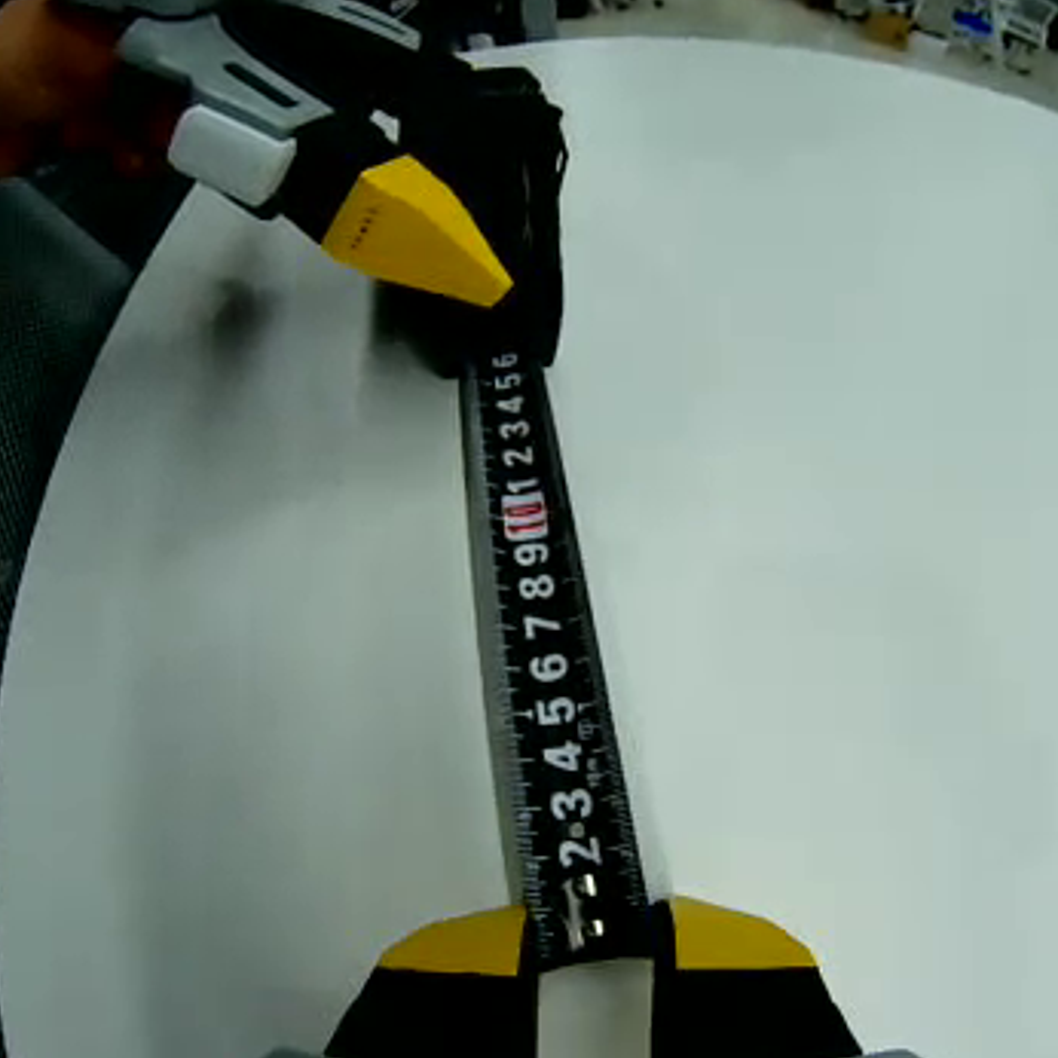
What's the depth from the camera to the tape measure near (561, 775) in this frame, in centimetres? 12.0
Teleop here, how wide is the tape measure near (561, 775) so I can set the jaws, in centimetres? 2.3
